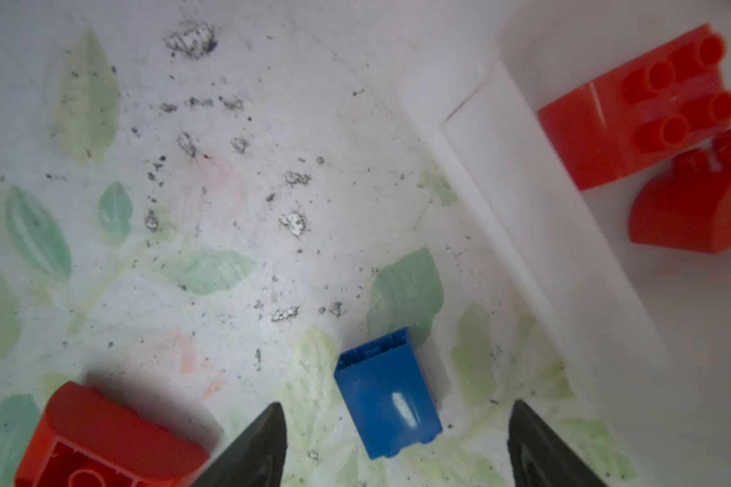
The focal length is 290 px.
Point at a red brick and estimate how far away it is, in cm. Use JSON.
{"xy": [105, 443], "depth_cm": 11.3}
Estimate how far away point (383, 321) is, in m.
0.128
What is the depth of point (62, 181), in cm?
11.5
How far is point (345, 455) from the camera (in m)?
0.139
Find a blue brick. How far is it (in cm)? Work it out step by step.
Pixel: (389, 392)
Opposite edges: (348, 411), (426, 381)
Size in pixels = √((426 − 348)² + (411 − 381)²) = 84 px
Actual size ≈ 3.3 cm
Depth = focal length × actual size / size in pixels = 290 × 3.3 / 84 = 11.4 cm
